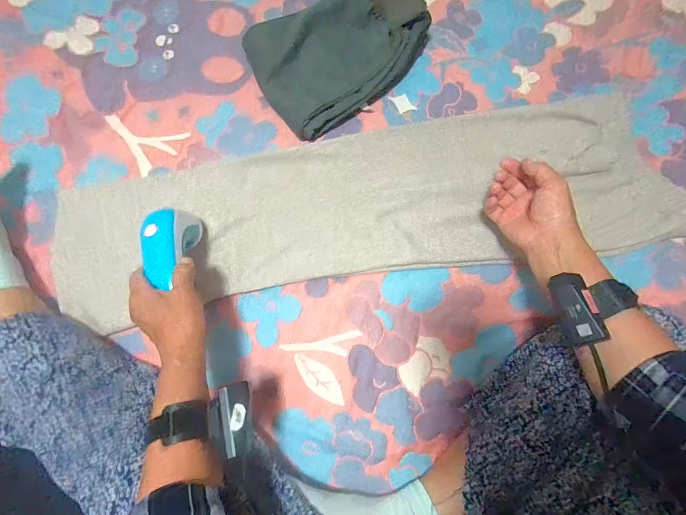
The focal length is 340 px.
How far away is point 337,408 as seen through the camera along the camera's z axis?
457 mm

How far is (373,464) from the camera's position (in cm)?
43.9

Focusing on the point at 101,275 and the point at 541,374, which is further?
the point at 101,275

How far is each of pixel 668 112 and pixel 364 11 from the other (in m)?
0.548

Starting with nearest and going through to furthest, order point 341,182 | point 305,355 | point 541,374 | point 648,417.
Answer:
point 648,417 → point 541,374 → point 305,355 → point 341,182

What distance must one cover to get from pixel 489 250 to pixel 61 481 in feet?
1.936

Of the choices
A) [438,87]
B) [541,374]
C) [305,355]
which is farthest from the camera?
[438,87]

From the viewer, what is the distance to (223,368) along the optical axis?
0.473m

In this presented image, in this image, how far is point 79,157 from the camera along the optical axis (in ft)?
1.829

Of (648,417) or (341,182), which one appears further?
(341,182)

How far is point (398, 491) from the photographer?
1.409 feet

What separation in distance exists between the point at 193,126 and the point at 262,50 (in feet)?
0.563

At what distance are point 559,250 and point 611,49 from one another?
0.512 meters

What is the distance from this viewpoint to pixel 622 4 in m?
0.635

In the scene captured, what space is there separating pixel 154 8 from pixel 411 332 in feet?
2.418

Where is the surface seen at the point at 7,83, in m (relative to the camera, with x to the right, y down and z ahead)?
(-0.565, -0.293, 0.580)

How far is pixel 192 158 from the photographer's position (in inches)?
22.33

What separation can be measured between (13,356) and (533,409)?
0.606 metres

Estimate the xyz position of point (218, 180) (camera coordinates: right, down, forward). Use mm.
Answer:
(-200, -123, 548)

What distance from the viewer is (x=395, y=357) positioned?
484 mm

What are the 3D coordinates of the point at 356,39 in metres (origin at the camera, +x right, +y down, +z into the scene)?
(0.023, -0.365, 0.574)

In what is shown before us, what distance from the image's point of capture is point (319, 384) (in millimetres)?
470

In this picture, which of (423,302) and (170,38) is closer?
(423,302)
